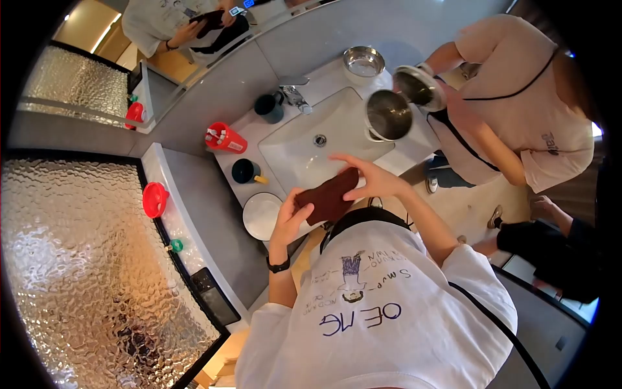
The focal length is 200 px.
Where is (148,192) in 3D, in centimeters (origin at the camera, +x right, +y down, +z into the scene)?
(-42.8, -3.9, 42.0)

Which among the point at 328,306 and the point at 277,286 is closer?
the point at 328,306

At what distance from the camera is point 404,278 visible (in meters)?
0.273

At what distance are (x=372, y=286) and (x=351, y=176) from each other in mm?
215

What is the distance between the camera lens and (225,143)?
0.590 meters

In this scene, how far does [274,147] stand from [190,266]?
0.525 meters

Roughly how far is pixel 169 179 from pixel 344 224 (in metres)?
0.549

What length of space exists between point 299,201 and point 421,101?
1.186 feet

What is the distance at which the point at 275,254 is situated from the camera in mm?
408

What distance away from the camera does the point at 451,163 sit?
617 millimetres

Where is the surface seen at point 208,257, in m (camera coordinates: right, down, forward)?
(-0.258, 0.135, 0.478)

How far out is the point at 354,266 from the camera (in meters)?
0.370

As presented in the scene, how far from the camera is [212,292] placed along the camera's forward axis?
43.8 centimetres

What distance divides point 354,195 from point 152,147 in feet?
1.948

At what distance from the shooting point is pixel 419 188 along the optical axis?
4.643 feet

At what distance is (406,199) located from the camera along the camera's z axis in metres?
0.371

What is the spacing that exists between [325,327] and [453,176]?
82.3cm

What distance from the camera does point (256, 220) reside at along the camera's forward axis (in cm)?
71.9

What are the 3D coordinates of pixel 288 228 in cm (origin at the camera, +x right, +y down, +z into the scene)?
(-3.2, 4.1, 37.8)
